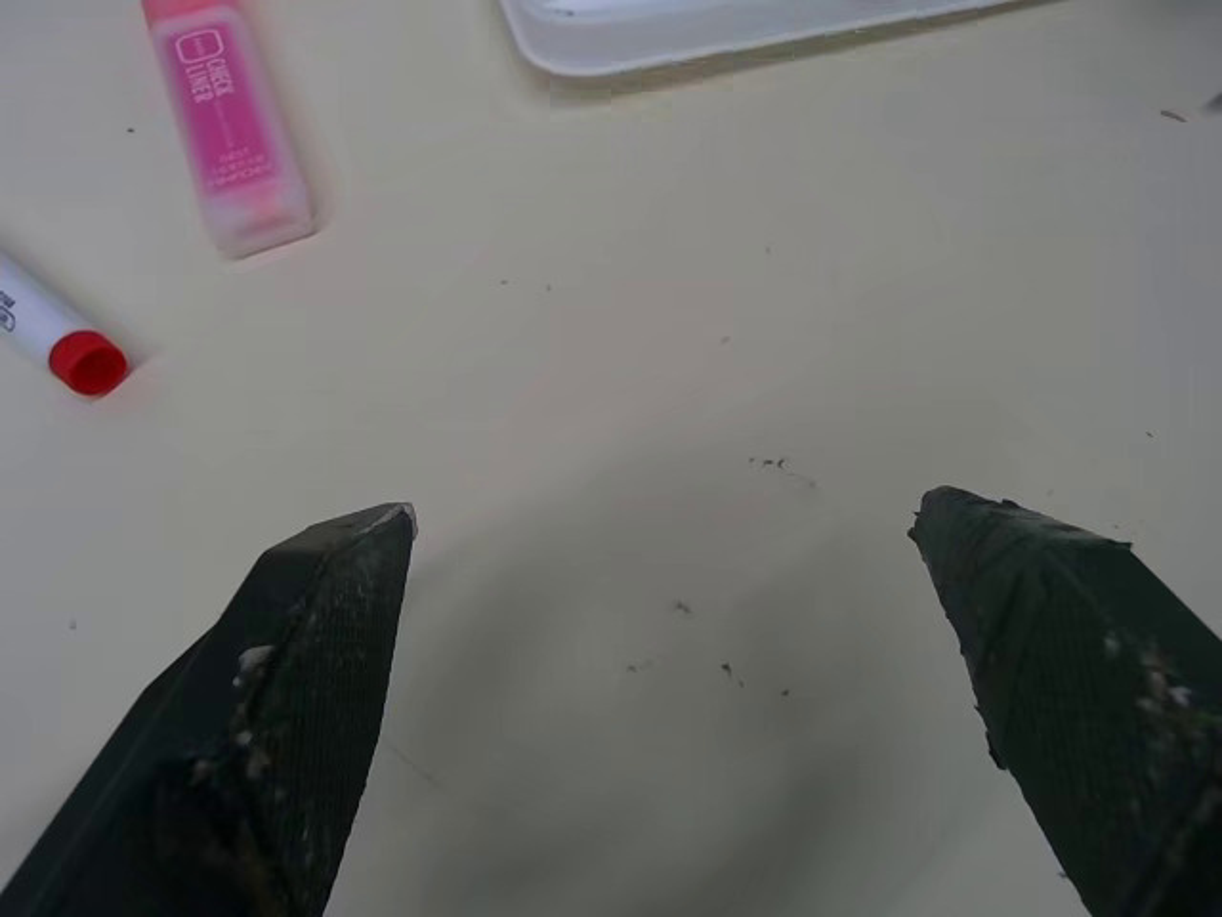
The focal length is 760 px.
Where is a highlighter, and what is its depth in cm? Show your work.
Location: (226, 123)
Endpoints: (182, 132), (278, 102)
Apparent size = √((278 − 182)² + (132 − 102)²) = 101 px
True size ≈ 2.6 cm
Distance = focal length × true size ÷ apparent size = 760 × 2.6 ÷ 101 = 19.6 cm
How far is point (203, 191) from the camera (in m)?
0.18
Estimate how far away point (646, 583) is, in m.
0.16
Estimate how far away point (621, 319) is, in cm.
18.2
